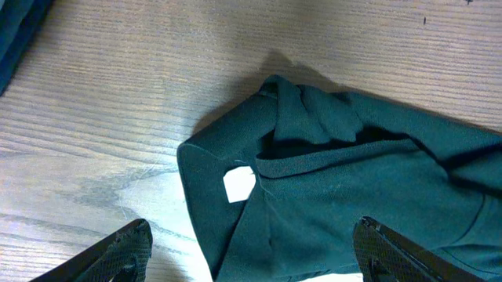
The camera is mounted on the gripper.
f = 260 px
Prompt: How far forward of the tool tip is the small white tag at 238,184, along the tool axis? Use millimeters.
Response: Counting only the direction the gripper points, the small white tag at 238,184 is ahead of the jaw tips by 120 mm.

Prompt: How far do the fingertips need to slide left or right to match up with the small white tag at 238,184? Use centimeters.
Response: To line the gripper up with the small white tag at 238,184, it needs to move 1.3 cm left.

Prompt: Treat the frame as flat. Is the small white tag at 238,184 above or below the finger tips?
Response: The small white tag at 238,184 appears above the finger tips in the frame.

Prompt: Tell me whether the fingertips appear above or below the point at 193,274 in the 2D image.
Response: The fingertips appear above the point at 193,274 in the 2D image.

